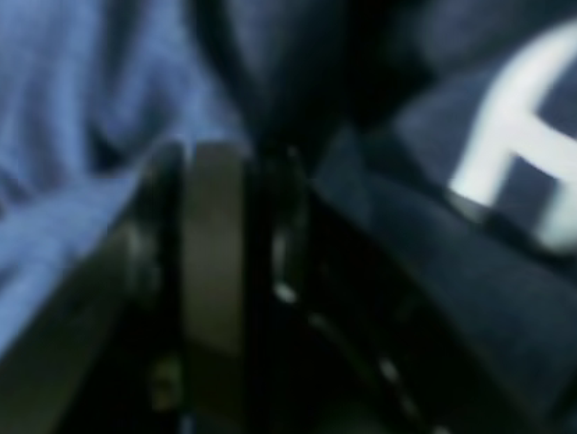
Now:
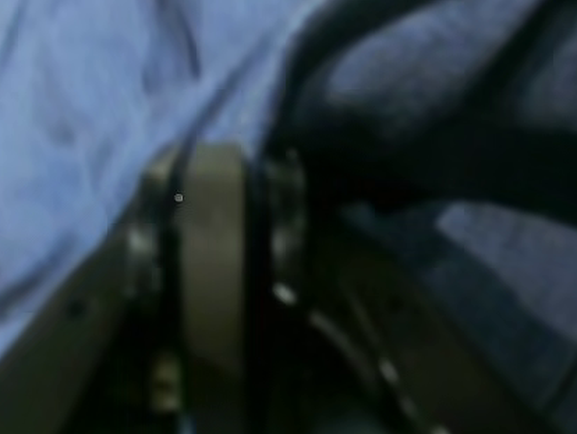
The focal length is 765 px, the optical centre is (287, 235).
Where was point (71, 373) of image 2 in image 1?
on the gripper
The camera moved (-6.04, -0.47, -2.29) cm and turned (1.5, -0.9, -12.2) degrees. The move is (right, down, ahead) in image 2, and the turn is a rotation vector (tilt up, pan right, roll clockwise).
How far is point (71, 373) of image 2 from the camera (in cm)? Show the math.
Match in image 1: it moves with the camera, so can't triangulate
Depth ≈ 7.3 cm
